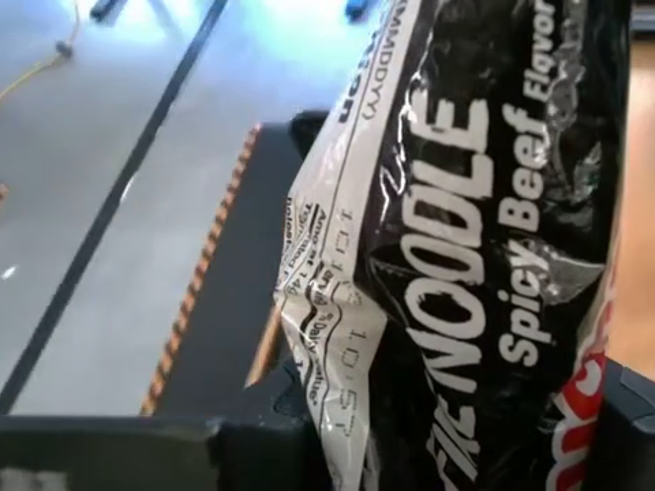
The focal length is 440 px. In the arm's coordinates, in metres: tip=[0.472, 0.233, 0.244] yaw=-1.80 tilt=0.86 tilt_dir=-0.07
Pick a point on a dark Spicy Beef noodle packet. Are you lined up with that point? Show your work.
Dark Spicy Beef noodle packet: pixel (501, 246)
Where the gripper would land, going straight down: (435, 327)
Offset right in the picture ≈ 0.014 m
Offset up in the picture ≈ -0.008 m (as if seen from straight overhead; perspective puts the point's pixel above the landing spot)
Picture right, in the arm's axes = (cos(yaw), sin(yaw)) = (cos(-1.80), sin(-1.80)) = (-0.227, -0.974)
Picture up, in the arm's axes = (-sin(yaw), cos(yaw)) = (0.974, -0.227)
Move = offset right × picture right + offset up × picture up = 0.014 × (-0.227, -0.974) + (-0.008) × (0.974, -0.227) = (-0.011, -0.012) m
New position = tip + move = (0.472, 0.233) + (-0.011, -0.012) = (0.461, 0.221) m
Distance to move = √((-0.011)² + (-0.012)²) = 0.016 m
Lined up (within 0.02 m)? 0.016 < 0.02, so yes
